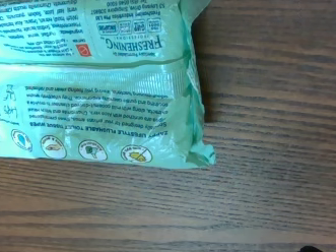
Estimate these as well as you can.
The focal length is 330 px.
> The spot at pixel (306, 147) or the spot at pixel (182, 93), which one's closer?
A: the spot at pixel (306, 147) B: the spot at pixel (182, 93)
B
> Compute the norm of the vector from the packet at pixel (77, 71) to the spot at pixel (306, 147).
A: 104 millimeters B: 203 millimeters
A
> In this picture, how far from the camera is the spot at pixel (35, 96)?
A: 129 millimeters B: 254 millimeters C: 498 millimeters D: 66 millimeters
A
> What's the spatial distance between the spot at pixel (288, 118) and the spot at pixel (35, 96)?
A: 219 millimeters B: 450 millimeters C: 107 millimeters D: 52 millimeters
C
> Does the spot at pixel (250, 24) appear closer to the camera than the spot at pixel (38, 235) in this picture?
A: No B: Yes
B
> Tell me the distance between the camera and the packet at pixel (77, 71).
A: 123 millimeters B: 578 millimeters C: 266 millimeters
A
> Need depth of the spot at pixel (325, 191) from the camera.
A: 75 millimeters B: 160 millimeters C: 340 millimeters
B
